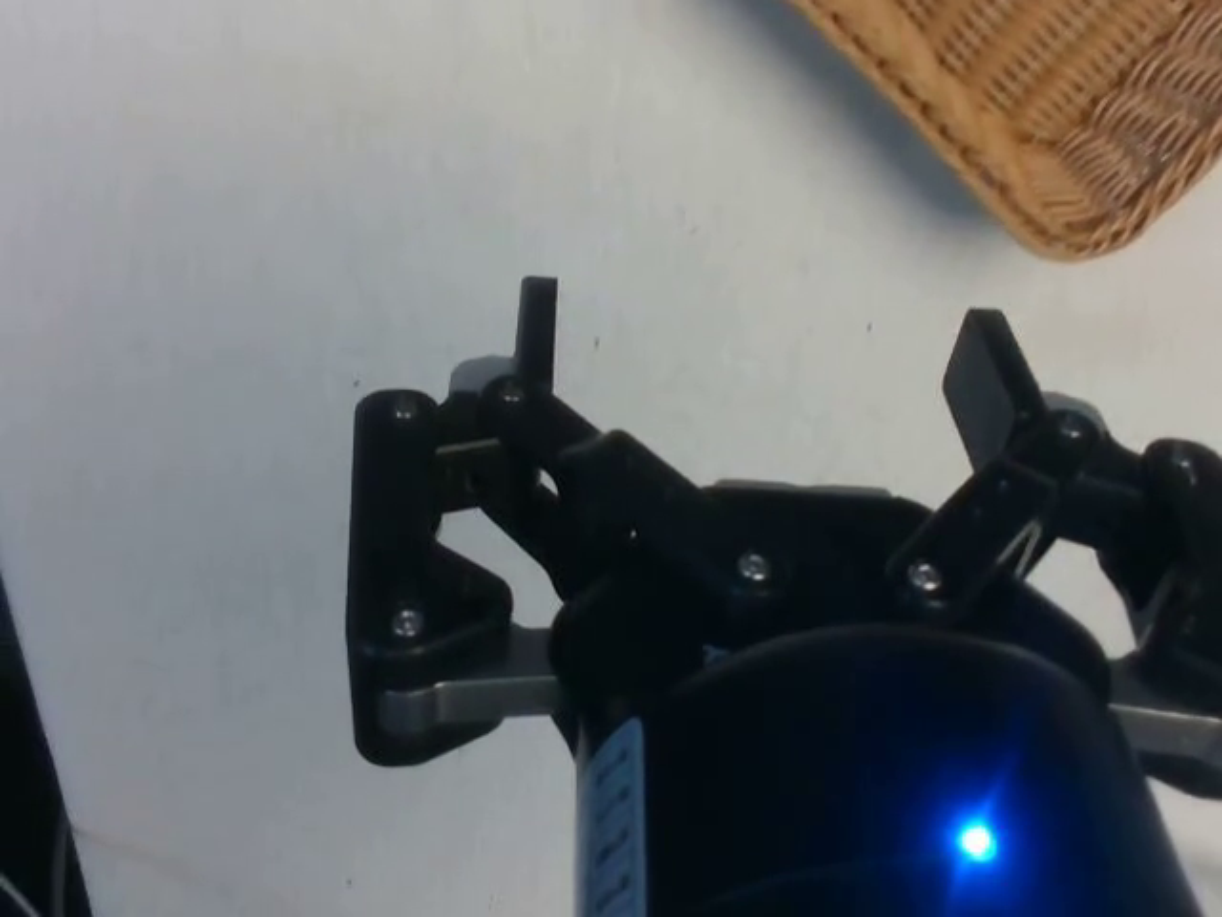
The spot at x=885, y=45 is 5.0 centimeters above the table.
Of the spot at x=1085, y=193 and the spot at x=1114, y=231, the spot at x=1085, y=193 is lower.
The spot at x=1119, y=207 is 5.6 centimeters above the table.
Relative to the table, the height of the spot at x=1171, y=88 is 2.3 centimeters.
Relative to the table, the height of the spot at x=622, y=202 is 0.0 centimeters.
